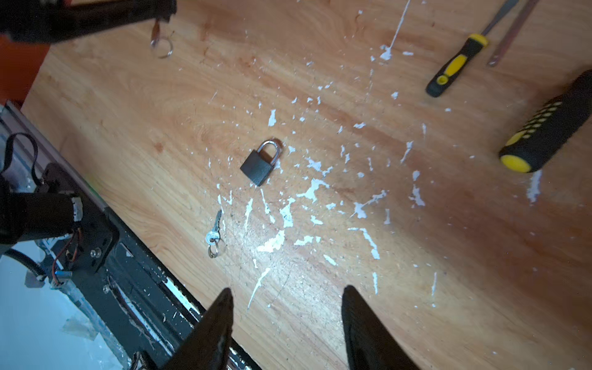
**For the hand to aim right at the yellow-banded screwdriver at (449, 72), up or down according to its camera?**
up

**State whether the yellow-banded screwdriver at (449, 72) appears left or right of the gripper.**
right

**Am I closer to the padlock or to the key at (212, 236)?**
the padlock

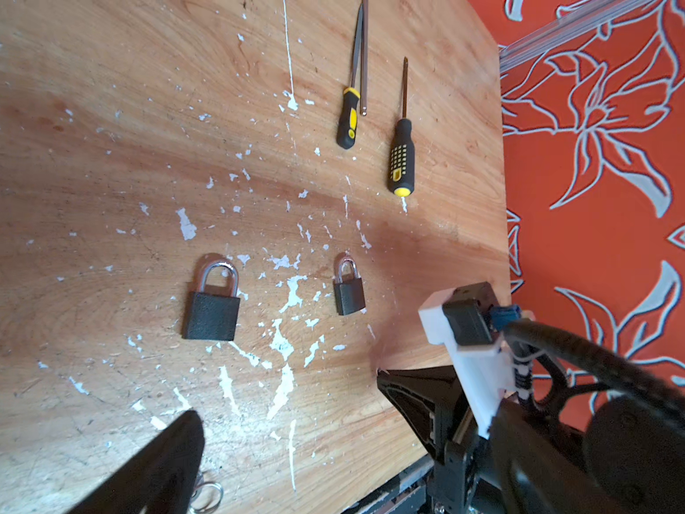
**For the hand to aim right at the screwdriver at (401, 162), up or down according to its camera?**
up

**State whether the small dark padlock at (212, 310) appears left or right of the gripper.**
left

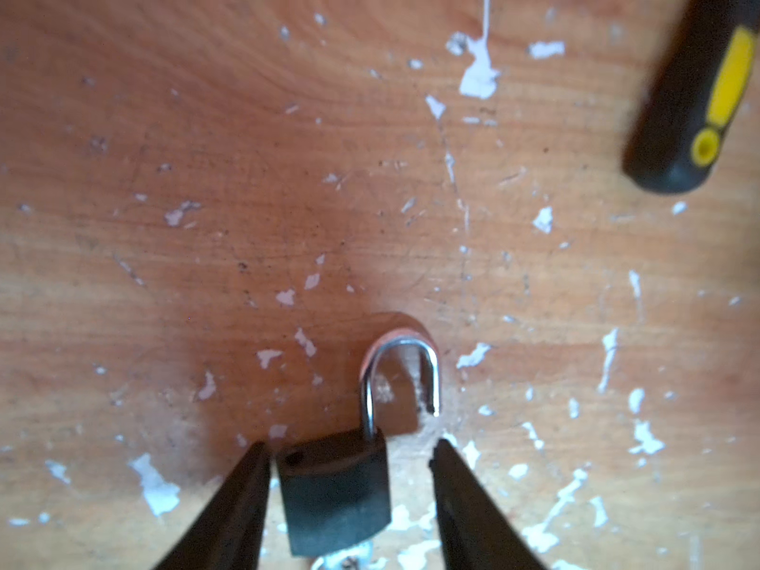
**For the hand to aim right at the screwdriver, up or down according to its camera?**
up

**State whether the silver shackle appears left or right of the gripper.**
right

